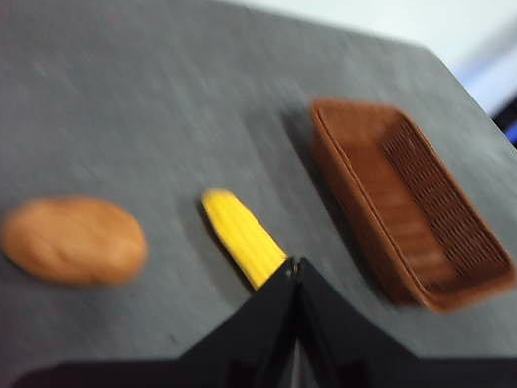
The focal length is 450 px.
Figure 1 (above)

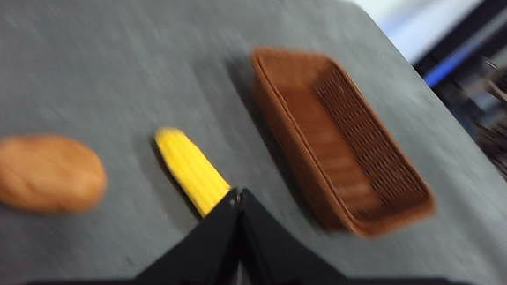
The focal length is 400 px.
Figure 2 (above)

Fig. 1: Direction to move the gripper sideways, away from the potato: right.
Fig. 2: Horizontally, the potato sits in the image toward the left.
